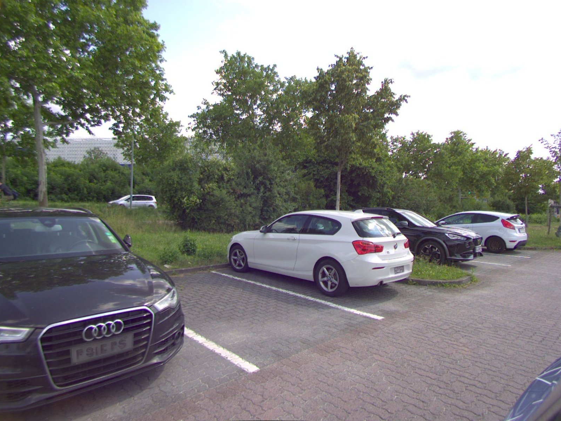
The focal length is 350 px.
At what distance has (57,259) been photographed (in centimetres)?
328

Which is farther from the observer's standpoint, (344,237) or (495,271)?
(495,271)

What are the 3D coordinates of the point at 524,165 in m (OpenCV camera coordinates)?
(17.51, -3.10, 25.67)

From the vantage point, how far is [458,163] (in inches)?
2169

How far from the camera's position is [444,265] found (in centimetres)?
962

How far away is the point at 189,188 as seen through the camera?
549 inches

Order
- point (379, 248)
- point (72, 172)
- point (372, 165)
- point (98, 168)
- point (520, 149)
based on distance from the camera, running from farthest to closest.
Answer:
point (98, 168)
point (72, 172)
point (520, 149)
point (372, 165)
point (379, 248)

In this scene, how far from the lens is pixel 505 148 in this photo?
67729 mm

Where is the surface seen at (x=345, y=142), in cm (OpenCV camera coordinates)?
(156, -155, 839)

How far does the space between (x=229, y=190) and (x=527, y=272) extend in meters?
10.6

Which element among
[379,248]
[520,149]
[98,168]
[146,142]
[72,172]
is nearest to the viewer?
[379,248]

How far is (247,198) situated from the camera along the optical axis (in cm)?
1553

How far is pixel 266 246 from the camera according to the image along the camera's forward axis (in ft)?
23.8

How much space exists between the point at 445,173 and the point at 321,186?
32.5 m

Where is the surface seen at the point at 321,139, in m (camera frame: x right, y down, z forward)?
(1.11, -1.84, 9.46)

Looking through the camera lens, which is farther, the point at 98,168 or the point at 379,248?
the point at 98,168

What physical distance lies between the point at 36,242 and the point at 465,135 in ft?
212

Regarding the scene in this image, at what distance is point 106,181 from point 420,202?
4251 centimetres

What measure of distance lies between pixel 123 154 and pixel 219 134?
15674 mm

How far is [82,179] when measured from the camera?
44896mm

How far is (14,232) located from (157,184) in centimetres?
1029

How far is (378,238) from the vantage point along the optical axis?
5818 mm

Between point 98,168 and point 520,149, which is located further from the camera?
point 98,168
